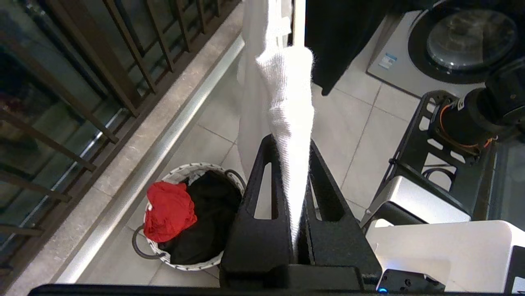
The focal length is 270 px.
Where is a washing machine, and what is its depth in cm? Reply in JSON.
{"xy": [454, 40], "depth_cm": 127.1}
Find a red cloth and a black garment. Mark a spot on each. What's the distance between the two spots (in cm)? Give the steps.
Red cloth: at (170, 217), depth ~ 89.9 cm
Black garment: at (197, 245), depth ~ 91.2 cm
Offset in the image plane ~ 13.3 cm
Depth offset = 91.2 - 89.9 = 1.3 cm
Straight-line distance = sqrt(offset in the image plane**2 + depth offset**2) = sqrt(13.3**2 + 1.3**2) = 13.4 cm
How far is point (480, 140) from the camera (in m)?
0.463
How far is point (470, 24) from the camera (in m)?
1.195
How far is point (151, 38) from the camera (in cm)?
98.6
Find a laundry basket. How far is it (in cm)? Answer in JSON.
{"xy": [190, 171], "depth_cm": 102.0}
